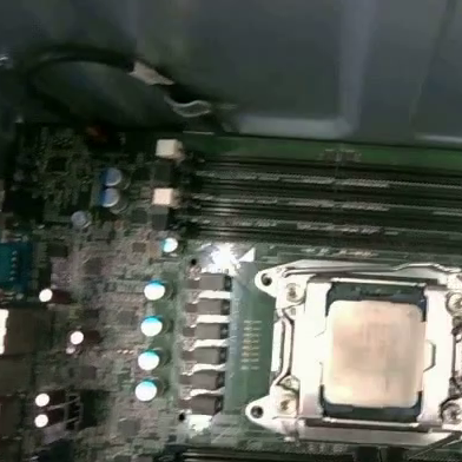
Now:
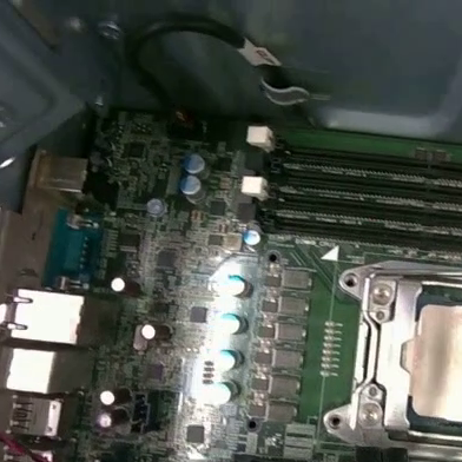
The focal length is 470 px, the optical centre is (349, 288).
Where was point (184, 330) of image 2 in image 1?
[114, 333]
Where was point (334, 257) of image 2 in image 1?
[250, 258]
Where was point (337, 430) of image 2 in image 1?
[259, 419]
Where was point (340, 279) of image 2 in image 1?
[255, 280]
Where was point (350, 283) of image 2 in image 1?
[266, 282]
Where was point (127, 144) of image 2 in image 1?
[51, 158]
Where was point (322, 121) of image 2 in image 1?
[236, 128]
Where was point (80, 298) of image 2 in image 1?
[5, 312]
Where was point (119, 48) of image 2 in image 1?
[15, 77]
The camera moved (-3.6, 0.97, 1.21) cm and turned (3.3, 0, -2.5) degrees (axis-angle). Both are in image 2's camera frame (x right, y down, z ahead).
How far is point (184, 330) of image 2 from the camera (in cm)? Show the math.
Match in image 1: (114, 333)
Lens distortion: small
Without the rotation = (114, 333) rotated by (-3.3, 0, 2.5) degrees = (110, 350)
Shift in x = 110 - 184 = -74 px
Pixels from centre = 110 - 349 = -239 px
Depth = (focal length * move right - pixels from centre * move ahead) / shift = (470 * (-3.6) - (-239) * 1.21) / (-74) = (-1692 - (-289.19)) / (-74) = -1402.81 / (-74) = 19.0 cm
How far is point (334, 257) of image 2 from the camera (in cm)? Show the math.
Match in image 1: (250, 258)
Lens distortion: small
Without the rotation = (250, 258) rotated by (-3.3, 0, 2.5) degrees = (251, 281)
Shift in x = 251 - 334 = -83 px
Pixels from centre = 251 - 349 = -98 px
Depth = (focal length * move right - pixels from centre * move ahead) / shift = (470 * (-3.6) - (-98) * 1.21) / (-83) = (-1692 - (-118.58)) / (-83) = -1573.42 / (-83) = 19.0 cm
